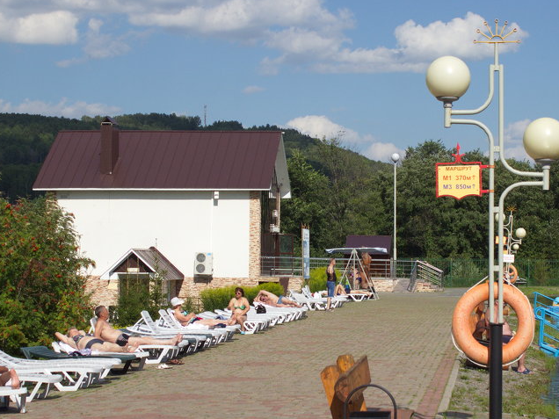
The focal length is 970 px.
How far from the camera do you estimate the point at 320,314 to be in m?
28.6

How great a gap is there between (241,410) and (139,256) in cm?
2478

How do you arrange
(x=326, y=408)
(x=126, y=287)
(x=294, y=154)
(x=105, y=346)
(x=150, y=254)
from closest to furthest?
(x=326, y=408) → (x=105, y=346) → (x=126, y=287) → (x=150, y=254) → (x=294, y=154)

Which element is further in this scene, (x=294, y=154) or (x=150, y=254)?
(x=294, y=154)

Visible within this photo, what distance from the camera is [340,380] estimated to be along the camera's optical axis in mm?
7765

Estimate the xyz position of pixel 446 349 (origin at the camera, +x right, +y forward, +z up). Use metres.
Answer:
(3.16, 18.23, -2.64)

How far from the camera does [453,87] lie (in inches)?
359

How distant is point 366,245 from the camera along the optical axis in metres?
53.1

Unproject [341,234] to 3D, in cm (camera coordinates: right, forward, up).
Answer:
(467, 7301, -185)

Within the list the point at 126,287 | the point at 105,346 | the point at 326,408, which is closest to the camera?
the point at 326,408

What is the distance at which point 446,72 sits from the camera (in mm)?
9116

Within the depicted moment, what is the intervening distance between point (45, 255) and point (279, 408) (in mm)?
7091

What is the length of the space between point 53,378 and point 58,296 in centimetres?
509

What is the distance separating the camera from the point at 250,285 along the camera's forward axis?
127ft

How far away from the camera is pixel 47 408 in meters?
11.7

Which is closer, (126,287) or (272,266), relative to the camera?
(126,287)

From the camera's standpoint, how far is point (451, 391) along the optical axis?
12654 millimetres

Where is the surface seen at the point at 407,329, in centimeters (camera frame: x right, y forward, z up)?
(300, 2271, -283)

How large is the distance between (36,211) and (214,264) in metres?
21.7

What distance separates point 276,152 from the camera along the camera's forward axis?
1600 inches

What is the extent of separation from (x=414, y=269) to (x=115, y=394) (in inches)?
1354

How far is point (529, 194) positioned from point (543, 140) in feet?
180

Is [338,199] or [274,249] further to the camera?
[338,199]
